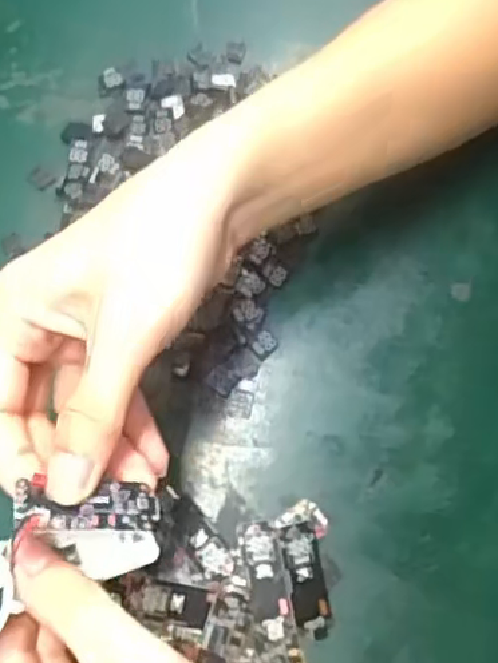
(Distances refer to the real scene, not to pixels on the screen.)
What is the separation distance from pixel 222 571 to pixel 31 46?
310 mm

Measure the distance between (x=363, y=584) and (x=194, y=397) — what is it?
0.390 ft

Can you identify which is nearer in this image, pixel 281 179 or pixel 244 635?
pixel 281 179

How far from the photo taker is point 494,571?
1.245ft

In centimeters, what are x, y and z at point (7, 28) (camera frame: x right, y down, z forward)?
(-14.4, -18.1, 46.0)

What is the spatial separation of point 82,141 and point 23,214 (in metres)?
0.053

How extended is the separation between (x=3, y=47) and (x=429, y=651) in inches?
15.51

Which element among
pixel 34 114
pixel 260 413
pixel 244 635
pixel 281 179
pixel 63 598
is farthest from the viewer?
pixel 34 114

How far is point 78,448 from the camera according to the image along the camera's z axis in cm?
26.9

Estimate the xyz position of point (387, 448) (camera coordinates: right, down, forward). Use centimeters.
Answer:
(6.7, 5.6, 39.7)

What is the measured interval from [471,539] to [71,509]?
20.2 cm

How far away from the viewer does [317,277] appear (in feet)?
1.377

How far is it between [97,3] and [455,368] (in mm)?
292

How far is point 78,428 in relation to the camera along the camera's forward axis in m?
0.267

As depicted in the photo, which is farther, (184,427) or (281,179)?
(184,427)

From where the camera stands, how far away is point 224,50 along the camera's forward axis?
1.491 feet

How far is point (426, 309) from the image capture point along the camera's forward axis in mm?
415

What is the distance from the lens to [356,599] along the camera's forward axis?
0.380m

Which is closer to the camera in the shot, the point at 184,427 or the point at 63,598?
the point at 63,598

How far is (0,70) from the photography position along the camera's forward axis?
1.483 feet

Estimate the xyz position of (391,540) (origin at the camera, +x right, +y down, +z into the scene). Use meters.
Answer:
(0.067, 0.098, 0.386)

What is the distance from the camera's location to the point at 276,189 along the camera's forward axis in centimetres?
31.1

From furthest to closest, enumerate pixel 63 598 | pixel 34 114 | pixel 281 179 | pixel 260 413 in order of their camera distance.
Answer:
pixel 34 114
pixel 260 413
pixel 281 179
pixel 63 598
